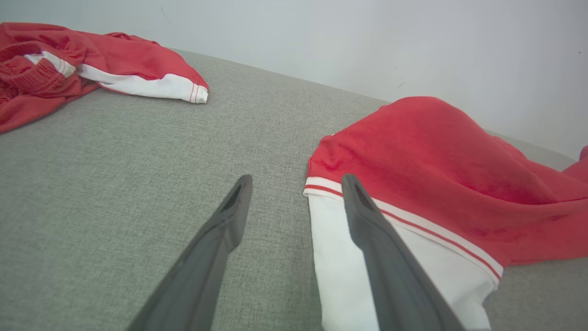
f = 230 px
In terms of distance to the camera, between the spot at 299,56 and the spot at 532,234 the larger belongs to the spot at 299,56.
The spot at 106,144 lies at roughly 7.0 in from the camera.
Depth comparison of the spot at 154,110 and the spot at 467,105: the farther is the spot at 467,105.
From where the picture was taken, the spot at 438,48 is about 19.5 in away.
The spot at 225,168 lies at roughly 7.3 in from the camera.
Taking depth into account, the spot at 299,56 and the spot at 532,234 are 20.5 in apart.
